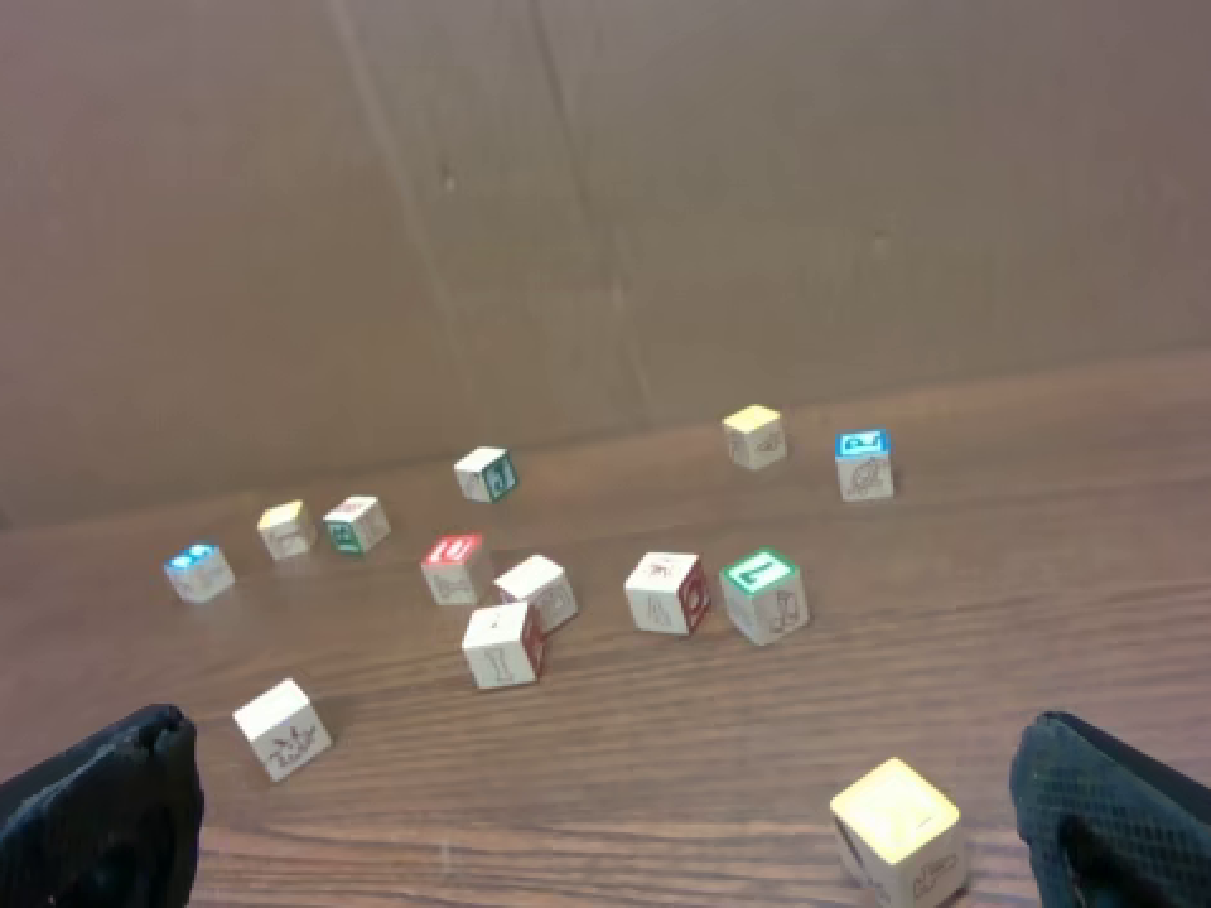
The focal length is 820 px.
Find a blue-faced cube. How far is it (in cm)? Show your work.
Location: (861, 445)
Opposite edges: (860, 433), (867, 498)
Apparent size = sqrt((867 - 860)^2 + (498 - 433)^2) = 65 px
Physical size ≈ 3.8 cm
Distance = focal length * physical size / apparent size = 820 * 3.8 / 65 = 47.9 cm
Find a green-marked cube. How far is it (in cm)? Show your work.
Location: (765, 593)
Opposite edges: (747, 557), (785, 634)
Apparent size = sqrt((785 - 747)^2 + (634 - 557)^2) = 86 px
Physical size ≈ 4.0 cm
Distance = focal length * physical size / apparent size = 820 * 4.0 / 86 = 38.1 cm
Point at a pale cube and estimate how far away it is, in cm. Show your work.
Location: (276, 720)
Opposite edges: (263, 696), (305, 762)
Apparent size = sqrt((305 - 263)^2 + (762 - 696)^2) = 78 px
Physical size ≈ 3.8 cm
Distance = focal length * physical size / apparent size = 820 * 3.8 / 78 = 39.9 cm
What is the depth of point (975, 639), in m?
0.36
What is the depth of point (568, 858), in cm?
31.1
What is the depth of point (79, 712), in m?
0.50
